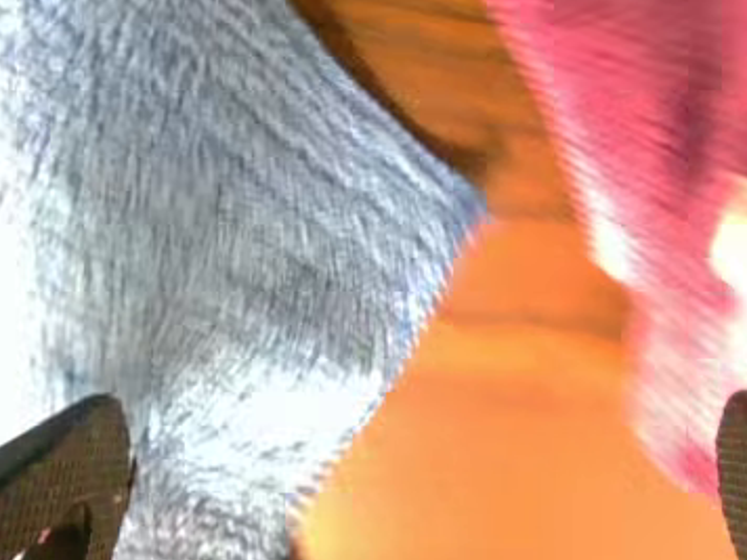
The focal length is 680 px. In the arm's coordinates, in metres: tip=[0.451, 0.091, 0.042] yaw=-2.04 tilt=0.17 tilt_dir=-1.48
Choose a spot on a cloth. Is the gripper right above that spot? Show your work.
Cloth: at (63, 181)
Spot straight below the gripper: (380, 289)
Error right in the image ≈ -0.058 m
Error up in the image ≈ 0.026 m
Image right, in the arm's axes = (cos(yaw), sin(yaw)) = (cos(-2.04), sin(-2.04)) = (-0.452, -0.892)
Image up, in the arm's axes = (-sin(yaw), cos(yaw)) = (0.892, -0.452)
Move = error right * image right + error up * image up = -0.058 * (-0.452, -0.892) + 0.026 * (0.892, -0.452) = (0.049, 0.040) m
Goal = tip + move = (0.451, 0.091) + (0.049, 0.040) = (0.500, 0.131) m
Distance to move = sqrt(0.049^2 + 0.040^2) = 0.063 m
Lined up (within 0.02 m)? 0.063 >= 0.02, so no
